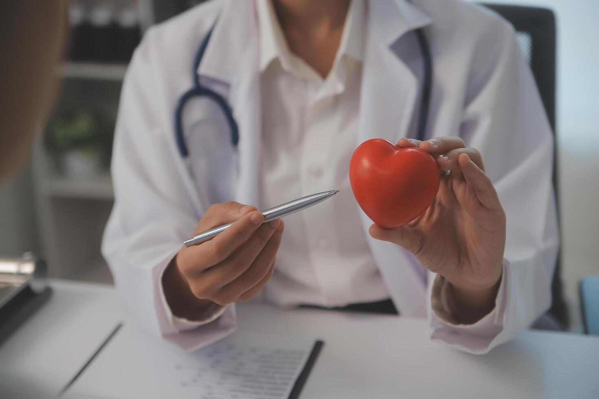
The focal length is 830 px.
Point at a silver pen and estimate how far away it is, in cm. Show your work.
Pixel: (267, 215)
Opposite edges: (183, 243), (338, 191)
Apparent size = √((338 - 183)² + (243 - 191)²) = 163 px
Real size ≈ 13.3 cm
Depth = focal length · real size / apparent size = 830 · 13.3 / 163 = 67.7 cm
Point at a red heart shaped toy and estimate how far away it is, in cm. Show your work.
Pixel: (392, 182)
Opposite edges: (351, 155), (429, 204)
Apparent size = √((429 - 351)² + (204 - 155)²) = 92 px
Real size ≈ 7.5 cm
Depth = focal length · real size / apparent size = 830 · 7.5 / 92 = 67.7 cm
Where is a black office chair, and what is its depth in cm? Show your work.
Pixel: (545, 80)
Opposite edges: (531, 8), (567, 326)
Apparent size = √((567 - 531)² + (326 - 8)²) = 320 px
Real size ≈ 38.5 cm
Depth = focal length · real size / apparent size = 830 · 38.5 / 320 = 99.9 cm
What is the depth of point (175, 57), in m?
0.926
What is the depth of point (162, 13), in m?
1.450
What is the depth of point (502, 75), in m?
0.873
